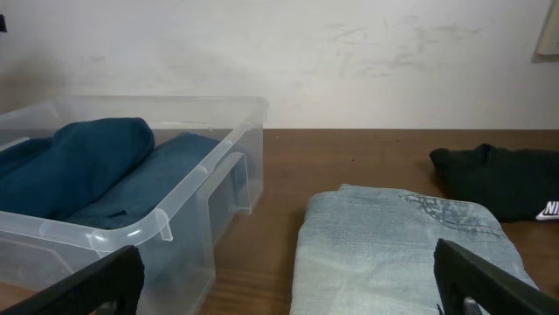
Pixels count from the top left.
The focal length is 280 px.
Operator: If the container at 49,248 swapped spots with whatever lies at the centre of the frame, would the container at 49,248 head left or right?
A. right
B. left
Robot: A
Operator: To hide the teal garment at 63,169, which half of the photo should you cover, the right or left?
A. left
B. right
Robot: A
